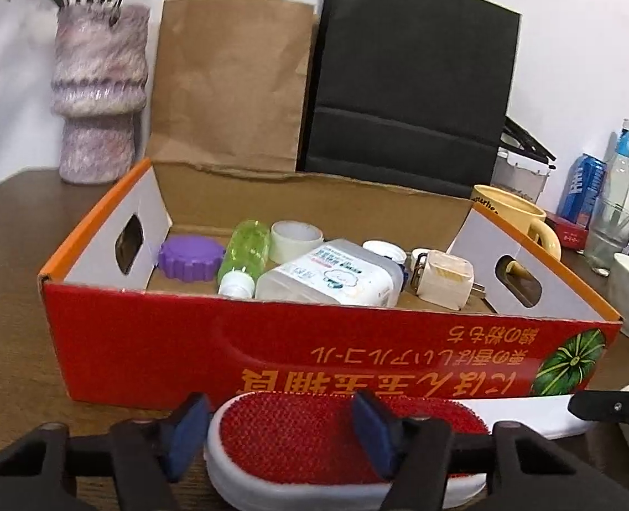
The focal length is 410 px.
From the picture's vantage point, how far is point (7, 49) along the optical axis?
0.459 meters

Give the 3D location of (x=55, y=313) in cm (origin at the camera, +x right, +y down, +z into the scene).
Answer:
(-10.6, 2.2, 14.5)

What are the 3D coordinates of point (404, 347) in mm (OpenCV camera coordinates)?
(41, 41, 180)

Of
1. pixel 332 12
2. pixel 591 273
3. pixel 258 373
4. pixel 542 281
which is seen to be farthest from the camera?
pixel 591 273

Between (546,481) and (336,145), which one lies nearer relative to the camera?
(546,481)

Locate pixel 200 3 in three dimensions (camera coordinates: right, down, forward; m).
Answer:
(-0.140, -0.337, 0.456)

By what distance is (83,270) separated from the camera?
0.175 meters

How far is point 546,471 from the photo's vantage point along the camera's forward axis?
73 millimetres

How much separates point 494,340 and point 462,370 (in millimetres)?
23

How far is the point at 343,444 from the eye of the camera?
14.1 cm

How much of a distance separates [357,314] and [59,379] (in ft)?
0.520

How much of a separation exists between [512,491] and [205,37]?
1.806 feet

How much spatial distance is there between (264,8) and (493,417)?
0.504 metres

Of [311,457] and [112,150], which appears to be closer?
[311,457]

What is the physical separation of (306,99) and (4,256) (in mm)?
390

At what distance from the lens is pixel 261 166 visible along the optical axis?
0.511 meters

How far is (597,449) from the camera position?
0.633 feet

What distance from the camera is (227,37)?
46.8cm

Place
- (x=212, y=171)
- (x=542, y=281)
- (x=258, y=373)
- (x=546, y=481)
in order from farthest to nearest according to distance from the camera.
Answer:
1. (x=212, y=171)
2. (x=542, y=281)
3. (x=258, y=373)
4. (x=546, y=481)

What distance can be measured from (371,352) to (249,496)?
8.3 centimetres

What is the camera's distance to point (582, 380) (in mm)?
225

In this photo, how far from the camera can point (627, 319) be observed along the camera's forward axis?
351 mm

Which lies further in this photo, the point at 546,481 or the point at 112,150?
the point at 112,150
